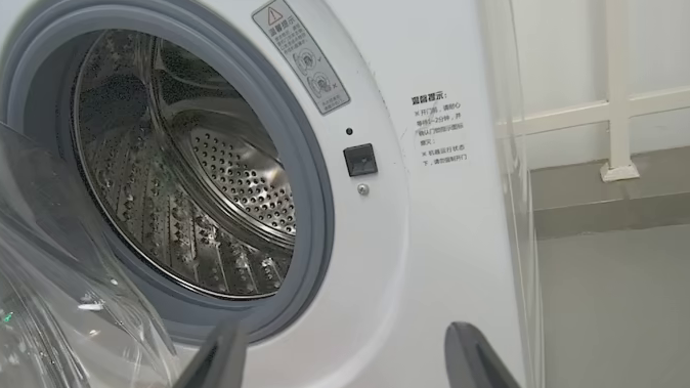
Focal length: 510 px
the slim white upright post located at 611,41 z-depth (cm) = 88.5
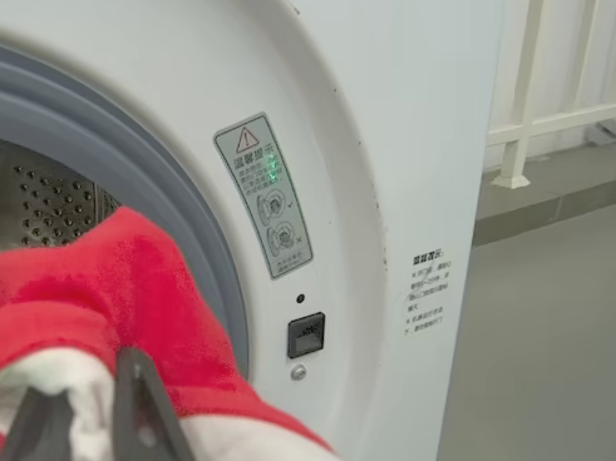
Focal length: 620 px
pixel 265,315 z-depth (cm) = 29.1
